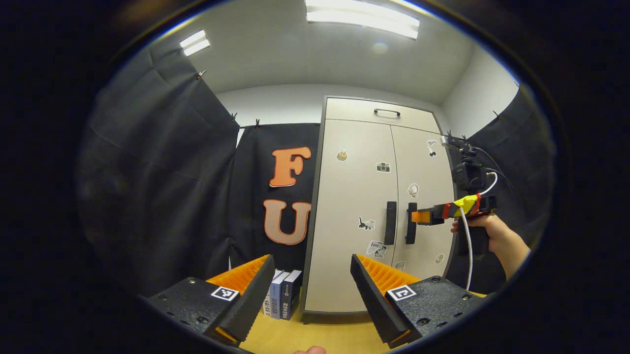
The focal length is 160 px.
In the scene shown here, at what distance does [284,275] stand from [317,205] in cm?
38.6

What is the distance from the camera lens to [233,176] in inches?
38.42

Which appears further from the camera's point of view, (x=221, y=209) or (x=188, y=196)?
(x=221, y=209)

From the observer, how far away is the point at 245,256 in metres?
0.869

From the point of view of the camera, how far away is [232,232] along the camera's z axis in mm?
879

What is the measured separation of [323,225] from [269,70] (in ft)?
7.573

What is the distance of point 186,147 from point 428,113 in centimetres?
116.5

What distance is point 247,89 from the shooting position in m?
1.908

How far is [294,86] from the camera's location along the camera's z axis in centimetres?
185.5

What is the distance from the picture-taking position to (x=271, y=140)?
44.20 inches

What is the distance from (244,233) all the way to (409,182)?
3.221 feet

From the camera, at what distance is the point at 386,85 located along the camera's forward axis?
5.470 feet

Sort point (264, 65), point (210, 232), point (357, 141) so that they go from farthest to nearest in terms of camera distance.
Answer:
1. point (264, 65)
2. point (210, 232)
3. point (357, 141)

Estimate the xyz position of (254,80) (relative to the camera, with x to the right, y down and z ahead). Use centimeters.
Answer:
(-88.5, -169.7, 181.8)

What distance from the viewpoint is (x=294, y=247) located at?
2.910 ft

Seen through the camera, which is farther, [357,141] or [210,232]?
[210,232]

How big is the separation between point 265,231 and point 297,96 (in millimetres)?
1838

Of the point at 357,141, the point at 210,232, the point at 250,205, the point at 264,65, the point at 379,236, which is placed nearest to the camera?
the point at 379,236

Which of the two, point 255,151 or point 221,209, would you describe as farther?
point 255,151

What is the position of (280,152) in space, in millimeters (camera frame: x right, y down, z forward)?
(-224, -215, 1073)

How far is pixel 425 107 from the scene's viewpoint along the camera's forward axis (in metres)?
1.648

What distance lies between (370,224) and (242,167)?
920 mm

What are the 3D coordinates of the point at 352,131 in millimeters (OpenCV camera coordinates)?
(148, -204, 545)
